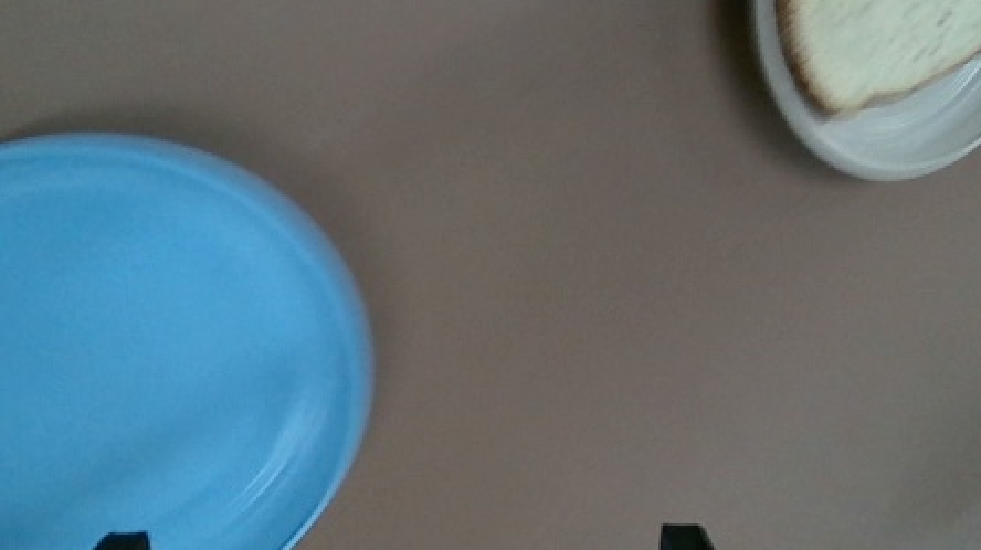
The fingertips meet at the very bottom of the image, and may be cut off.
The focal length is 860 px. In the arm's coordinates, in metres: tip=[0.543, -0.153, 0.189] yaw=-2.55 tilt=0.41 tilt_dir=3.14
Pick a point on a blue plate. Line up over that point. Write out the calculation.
Blue plate: at (40, 372)
Spot straight below the gripper: (276, 254)
Error right in the image ≈ -0.087 m
Error up in the image ≈ -0.035 m
Image right, in the arm's axes = (cos(yaw), sin(yaw)) = (cos(-2.55), sin(-2.55)) = (-0.830, -0.558)
Image up, in the arm's axes = (-sin(yaw), cos(yaw)) = (0.558, -0.830)
Move = error right × image right + error up × image up = -0.087 × (-0.830, -0.558) + (-0.035) × (0.558, -0.830) = (0.053, 0.078) m
Target = tip + move = (0.543, -0.153) + (0.053, 0.078) = (0.596, -0.075) m
Distance to move = √(0.053² + 0.078²) = 0.094 m
Lined up before the move (within 0.02 m)? 0.094 ≥ 0.02, so no
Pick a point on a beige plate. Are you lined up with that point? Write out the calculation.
Beige plate: at (902, 140)
Spot straight below the gripper: (276, 254)
Error right in the image ≈ 0.309 m
Error up in the image ≈ 0.014 m
Image right, in the arm's axes = (cos(yaw), sin(yaw)) = (cos(-2.55), sin(-2.55)) = (-0.830, -0.558)
Image up, in the arm's axes = (-sin(yaw), cos(yaw)) = (0.558, -0.830)
Move = error right × image right + error up × image up = 0.309 × (-0.830, -0.558) + 0.014 × (0.558, -0.830) = (-0.249, -0.184) m
Target = tip + move = (0.543, -0.153) + (-0.249, -0.184) = (0.294, -0.337) m
Distance to move = √((-0.249)² + (-0.184)²) = 0.310 m
Lined up (within 0.02 m)? 0.310 ≥ 0.02, so no
